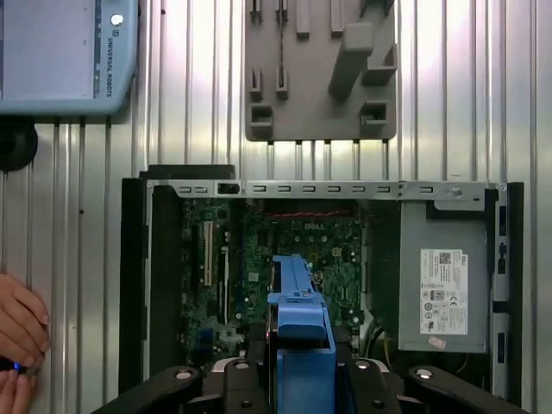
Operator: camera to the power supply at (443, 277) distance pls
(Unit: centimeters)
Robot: The distance between the lens and the power supply at (443, 277) is 31.3 cm.
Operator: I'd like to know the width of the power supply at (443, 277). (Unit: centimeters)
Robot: The estimated width of the power supply at (443, 277) is 8.0 cm.
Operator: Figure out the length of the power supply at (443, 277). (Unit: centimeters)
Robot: Measured along its longest side, the power supply at (443, 277) is about 12.0 cm.
